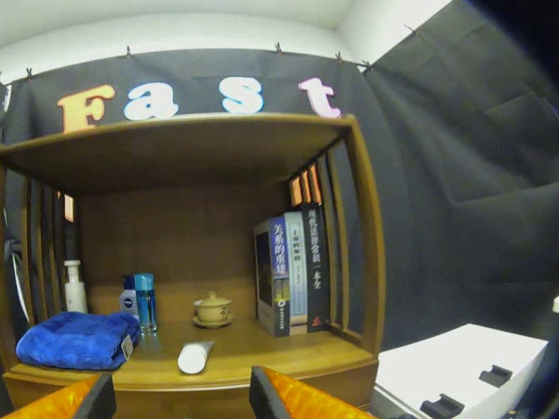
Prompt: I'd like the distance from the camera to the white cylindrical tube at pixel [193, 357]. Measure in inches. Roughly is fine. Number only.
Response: 13

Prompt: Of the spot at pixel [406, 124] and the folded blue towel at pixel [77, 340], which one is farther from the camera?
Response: spot at pixel [406, 124]

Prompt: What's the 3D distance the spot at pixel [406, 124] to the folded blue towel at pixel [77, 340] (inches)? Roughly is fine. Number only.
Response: 67

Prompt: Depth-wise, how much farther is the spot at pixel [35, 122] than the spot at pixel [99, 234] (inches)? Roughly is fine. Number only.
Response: 20

